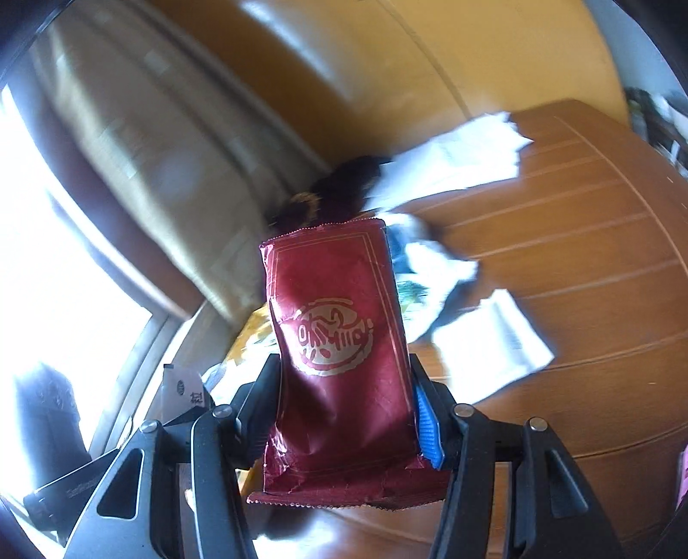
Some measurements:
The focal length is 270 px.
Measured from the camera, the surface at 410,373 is 10.0 cm away.
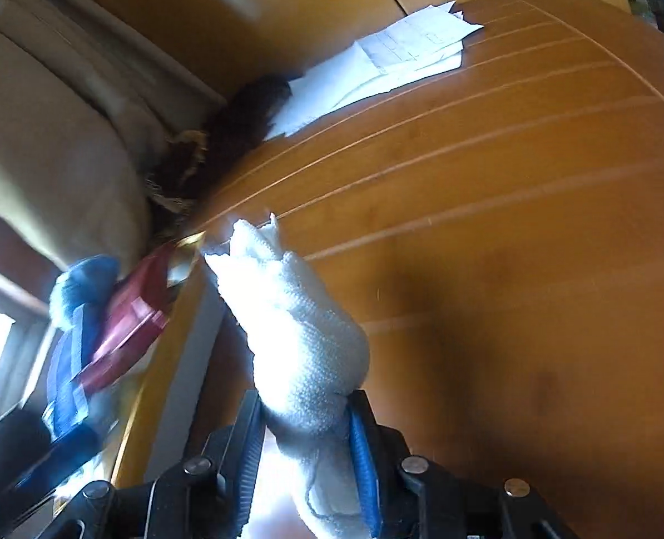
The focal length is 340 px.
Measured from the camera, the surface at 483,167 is 18.1 cm away.
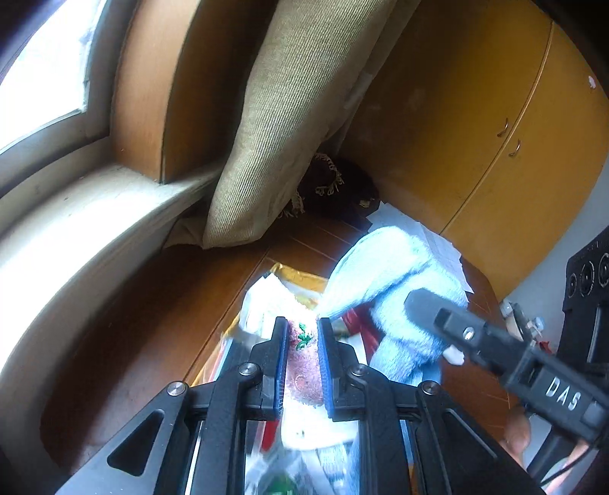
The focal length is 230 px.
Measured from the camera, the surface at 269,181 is 21.7 cm away.
